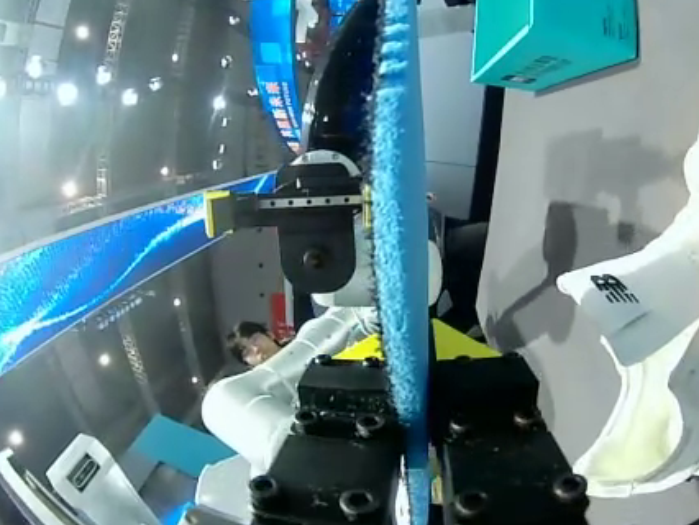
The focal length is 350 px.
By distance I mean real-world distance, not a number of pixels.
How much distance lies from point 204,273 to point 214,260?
353 mm

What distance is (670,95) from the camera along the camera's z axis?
0.631 ft

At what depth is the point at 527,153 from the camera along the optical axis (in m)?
0.625

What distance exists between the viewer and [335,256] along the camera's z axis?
302mm

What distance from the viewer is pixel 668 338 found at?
0.333 ft

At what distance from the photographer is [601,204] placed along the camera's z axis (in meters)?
0.346

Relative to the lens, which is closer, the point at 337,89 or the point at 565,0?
the point at 565,0

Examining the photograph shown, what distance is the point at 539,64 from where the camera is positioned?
36.3 centimetres

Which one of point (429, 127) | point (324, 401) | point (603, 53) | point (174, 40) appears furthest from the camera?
point (174, 40)

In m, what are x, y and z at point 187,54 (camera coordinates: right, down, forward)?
(-2.730, -3.024, 4.347)

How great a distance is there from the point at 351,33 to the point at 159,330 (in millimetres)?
5203

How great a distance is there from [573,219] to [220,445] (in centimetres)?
279.7

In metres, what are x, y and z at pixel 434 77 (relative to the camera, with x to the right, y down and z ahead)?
(0.594, -1.357, 2.249)

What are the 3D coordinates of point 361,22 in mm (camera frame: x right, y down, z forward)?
(21, -1816, 2206)

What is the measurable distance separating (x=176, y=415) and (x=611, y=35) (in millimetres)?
7134

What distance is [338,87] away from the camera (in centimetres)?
247.3

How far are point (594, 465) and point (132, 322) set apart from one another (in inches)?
227.10

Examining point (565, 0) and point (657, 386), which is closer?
point (657, 386)

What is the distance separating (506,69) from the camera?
429mm

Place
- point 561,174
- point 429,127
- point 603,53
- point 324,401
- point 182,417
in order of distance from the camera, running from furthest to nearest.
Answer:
point 182,417
point 429,127
point 561,174
point 603,53
point 324,401

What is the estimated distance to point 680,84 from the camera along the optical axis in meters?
0.174

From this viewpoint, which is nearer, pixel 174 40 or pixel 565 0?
pixel 565 0

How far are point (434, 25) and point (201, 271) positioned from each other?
19.659 ft
